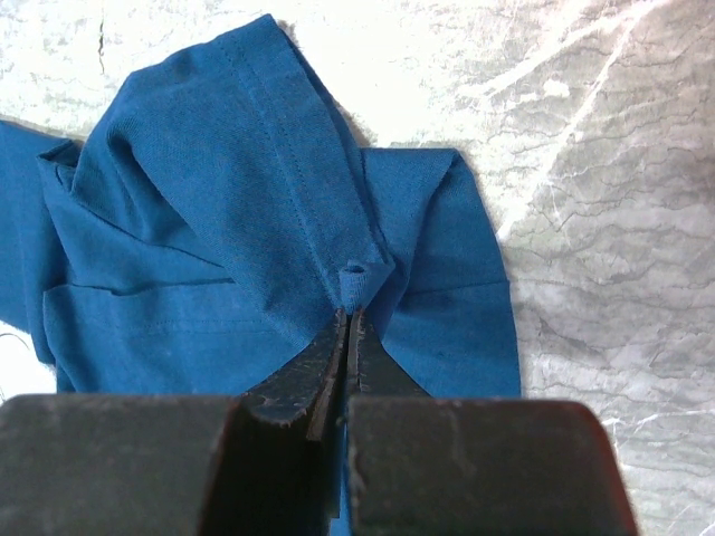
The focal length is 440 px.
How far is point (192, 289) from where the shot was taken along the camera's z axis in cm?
21.3

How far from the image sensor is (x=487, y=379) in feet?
0.606

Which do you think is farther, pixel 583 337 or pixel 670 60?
pixel 583 337

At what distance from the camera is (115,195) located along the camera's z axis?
191 millimetres

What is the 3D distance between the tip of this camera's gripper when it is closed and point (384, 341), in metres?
0.043

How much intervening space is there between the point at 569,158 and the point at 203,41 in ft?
0.512

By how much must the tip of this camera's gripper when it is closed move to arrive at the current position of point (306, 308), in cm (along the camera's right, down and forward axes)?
(-1.9, -0.1, 2.8)

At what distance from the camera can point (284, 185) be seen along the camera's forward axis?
17.2 centimetres

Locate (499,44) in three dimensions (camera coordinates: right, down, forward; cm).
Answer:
(4.8, -8.0, 15.6)

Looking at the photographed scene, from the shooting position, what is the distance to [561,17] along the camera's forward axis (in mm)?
149

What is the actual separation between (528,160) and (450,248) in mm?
44

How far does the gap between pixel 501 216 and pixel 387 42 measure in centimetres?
7.9

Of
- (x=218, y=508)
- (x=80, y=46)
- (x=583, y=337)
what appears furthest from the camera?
(x=80, y=46)

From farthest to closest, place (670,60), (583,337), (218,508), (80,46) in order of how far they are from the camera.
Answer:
(80,46) > (583,337) > (670,60) > (218,508)

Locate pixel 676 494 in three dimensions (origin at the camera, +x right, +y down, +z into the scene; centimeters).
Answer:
(12.9, 9.5, 18.1)

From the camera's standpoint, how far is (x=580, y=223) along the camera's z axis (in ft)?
0.540

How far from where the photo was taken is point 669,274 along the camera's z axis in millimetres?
161

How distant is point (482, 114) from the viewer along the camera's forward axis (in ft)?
0.538

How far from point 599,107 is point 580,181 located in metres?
0.026

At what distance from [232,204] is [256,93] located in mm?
45

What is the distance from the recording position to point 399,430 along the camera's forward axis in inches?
1.26

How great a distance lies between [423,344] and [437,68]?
0.359ft

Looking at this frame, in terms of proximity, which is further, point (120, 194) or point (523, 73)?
point (120, 194)

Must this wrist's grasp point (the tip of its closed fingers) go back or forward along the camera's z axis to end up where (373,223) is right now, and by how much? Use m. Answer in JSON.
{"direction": "forward", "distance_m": 0.024}

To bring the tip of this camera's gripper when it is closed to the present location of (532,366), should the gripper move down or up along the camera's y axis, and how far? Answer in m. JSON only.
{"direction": "down", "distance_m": 0.024}

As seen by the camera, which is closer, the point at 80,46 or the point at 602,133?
the point at 602,133

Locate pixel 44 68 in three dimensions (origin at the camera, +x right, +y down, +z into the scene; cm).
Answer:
(-15.5, -9.5, 20.9)
